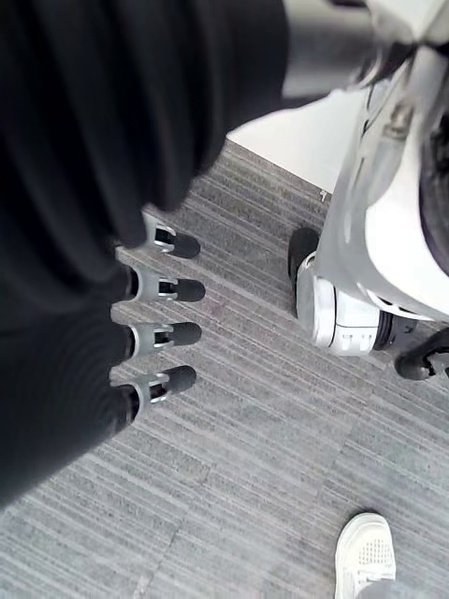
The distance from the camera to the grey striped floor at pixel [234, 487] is 60 cm.
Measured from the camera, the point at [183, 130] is 8 cm away.
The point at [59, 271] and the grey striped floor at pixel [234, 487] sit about 69 cm from each other.
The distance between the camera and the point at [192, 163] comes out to 9 cm.
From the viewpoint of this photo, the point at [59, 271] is 6 cm away.
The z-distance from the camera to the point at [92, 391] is 8 cm.
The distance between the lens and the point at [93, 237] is 7 cm.
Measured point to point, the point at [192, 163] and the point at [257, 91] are 3 cm apart.
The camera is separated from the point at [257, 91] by 8 cm.
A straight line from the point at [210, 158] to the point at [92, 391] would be 8 cm long.
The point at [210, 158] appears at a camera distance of 9 cm.
